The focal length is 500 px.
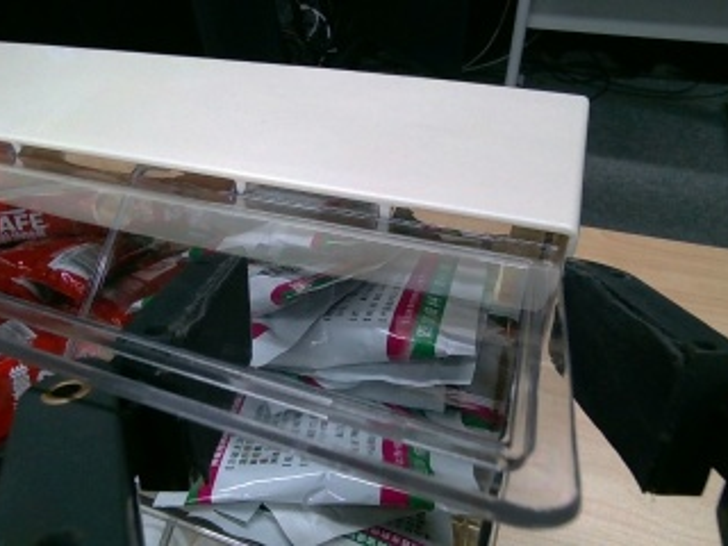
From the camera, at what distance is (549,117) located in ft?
0.479

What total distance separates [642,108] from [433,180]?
1893mm

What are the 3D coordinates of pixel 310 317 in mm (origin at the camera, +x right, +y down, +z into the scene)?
(-16, 13, 148)

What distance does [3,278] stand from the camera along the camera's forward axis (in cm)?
14.7

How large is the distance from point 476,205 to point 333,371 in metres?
0.064

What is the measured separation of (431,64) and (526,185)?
1670 millimetres

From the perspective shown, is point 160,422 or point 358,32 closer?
point 160,422

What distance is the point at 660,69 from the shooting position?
1.815 meters

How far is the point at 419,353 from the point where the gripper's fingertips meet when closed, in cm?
2.9

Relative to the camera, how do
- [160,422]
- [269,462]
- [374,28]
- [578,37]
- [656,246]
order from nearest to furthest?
[160,422]
[269,462]
[656,246]
[374,28]
[578,37]

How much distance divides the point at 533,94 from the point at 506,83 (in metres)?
1.741

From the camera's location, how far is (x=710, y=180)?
1429 millimetres

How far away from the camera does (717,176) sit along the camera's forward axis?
4.727ft

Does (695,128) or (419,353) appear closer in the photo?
(419,353)

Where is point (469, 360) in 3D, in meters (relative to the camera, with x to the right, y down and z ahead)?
(0.028, 0.023, 0.130)

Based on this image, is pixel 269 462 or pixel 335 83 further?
pixel 335 83

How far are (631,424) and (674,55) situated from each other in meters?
2.210

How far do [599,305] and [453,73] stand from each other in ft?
5.434

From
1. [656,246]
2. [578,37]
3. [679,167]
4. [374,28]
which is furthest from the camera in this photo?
[578,37]

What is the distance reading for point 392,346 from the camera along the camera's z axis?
139 millimetres

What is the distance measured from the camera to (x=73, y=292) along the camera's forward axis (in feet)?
0.490

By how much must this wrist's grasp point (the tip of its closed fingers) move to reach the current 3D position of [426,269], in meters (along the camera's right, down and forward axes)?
(0.008, -0.007, 0.019)

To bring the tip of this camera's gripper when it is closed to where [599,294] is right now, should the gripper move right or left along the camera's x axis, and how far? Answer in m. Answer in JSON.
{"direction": "right", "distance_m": 0.033}

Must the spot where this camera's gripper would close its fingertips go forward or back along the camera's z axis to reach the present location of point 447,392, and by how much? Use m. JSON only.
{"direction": "forward", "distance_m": 0.027}

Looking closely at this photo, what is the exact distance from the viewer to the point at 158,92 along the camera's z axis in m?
0.176

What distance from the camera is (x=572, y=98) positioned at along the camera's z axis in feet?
0.497

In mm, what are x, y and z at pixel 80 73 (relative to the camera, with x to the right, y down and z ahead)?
(-111, -78, 191)
